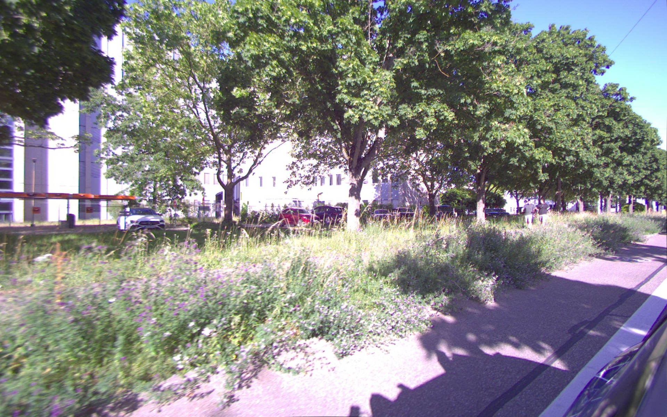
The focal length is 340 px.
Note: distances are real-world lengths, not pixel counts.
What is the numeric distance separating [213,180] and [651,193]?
75.2 meters

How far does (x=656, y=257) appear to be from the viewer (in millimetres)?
10168

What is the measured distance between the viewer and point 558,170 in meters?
27.1

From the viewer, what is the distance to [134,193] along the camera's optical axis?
106 ft

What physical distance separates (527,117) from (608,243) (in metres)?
7.40

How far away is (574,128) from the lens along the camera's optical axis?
1754 centimetres

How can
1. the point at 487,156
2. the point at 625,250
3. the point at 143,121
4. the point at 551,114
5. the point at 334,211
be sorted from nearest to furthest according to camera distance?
1. the point at 625,250
2. the point at 551,114
3. the point at 487,156
4. the point at 334,211
5. the point at 143,121

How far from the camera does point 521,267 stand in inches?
286

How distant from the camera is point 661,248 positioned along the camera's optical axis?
1224 centimetres

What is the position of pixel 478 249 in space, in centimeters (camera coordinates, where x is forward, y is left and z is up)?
(680, -294, -85)

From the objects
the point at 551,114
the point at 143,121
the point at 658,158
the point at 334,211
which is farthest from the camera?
the point at 658,158

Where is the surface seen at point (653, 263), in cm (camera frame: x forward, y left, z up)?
(903, -850, -149)

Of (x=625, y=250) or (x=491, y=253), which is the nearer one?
(x=491, y=253)

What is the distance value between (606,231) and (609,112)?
23562mm

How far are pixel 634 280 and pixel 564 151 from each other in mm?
14885

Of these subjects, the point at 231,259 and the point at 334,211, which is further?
the point at 334,211

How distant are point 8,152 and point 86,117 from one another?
348 inches

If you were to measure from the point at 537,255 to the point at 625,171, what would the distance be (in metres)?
37.0

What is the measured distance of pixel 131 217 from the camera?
18.2 meters

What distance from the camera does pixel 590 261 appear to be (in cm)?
933

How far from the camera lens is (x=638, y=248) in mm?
12327

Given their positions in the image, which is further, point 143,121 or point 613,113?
point 143,121

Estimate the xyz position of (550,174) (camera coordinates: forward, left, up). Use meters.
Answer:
(25.83, -16.56, 2.15)
